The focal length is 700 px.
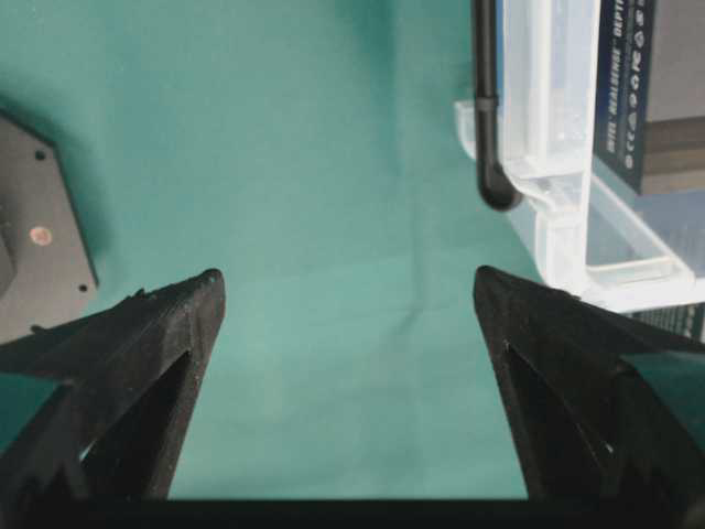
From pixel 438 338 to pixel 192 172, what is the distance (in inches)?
7.47

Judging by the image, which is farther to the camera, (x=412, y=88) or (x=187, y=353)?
(x=412, y=88)

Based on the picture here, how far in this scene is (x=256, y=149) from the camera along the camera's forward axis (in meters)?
0.384

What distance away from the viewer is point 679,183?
11.41 inches

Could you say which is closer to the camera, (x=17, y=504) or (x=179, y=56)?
(x=17, y=504)

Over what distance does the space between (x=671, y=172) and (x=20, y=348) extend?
0.262m

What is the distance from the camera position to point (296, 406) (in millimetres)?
473

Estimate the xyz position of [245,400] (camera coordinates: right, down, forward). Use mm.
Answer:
(-65, 94, 467)

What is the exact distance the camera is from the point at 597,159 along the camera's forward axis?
12.66 inches

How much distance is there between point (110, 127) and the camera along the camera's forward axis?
0.371 m

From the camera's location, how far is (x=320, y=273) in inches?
16.73

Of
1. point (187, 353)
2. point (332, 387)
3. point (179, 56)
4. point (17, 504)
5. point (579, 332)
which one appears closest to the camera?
point (17, 504)

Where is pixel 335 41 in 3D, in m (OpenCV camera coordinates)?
(-0.004, -0.112, 0.361)

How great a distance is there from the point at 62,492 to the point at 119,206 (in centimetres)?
31.7

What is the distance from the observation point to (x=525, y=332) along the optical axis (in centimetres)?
12.6

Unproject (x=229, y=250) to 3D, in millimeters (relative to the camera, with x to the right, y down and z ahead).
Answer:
(-66, -5, 412)

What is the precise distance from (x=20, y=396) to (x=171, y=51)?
11.58 inches

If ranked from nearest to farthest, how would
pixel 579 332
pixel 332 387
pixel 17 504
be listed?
pixel 17 504, pixel 579 332, pixel 332 387

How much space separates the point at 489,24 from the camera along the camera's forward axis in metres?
0.269

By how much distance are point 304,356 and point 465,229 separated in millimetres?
131

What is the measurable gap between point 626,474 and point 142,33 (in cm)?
32.6

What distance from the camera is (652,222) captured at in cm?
29.1

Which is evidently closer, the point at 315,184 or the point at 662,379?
the point at 662,379
